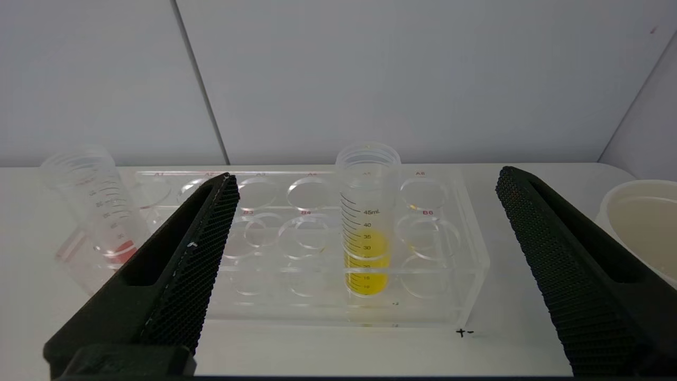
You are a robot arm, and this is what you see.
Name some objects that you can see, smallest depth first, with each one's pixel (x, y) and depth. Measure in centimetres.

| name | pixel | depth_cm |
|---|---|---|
| white plastic cup | [87, 177] | 17.8 |
| white plastic cup | [641, 215] | 18.5 |
| clear acrylic tube rack | [283, 262] | 25.2 |

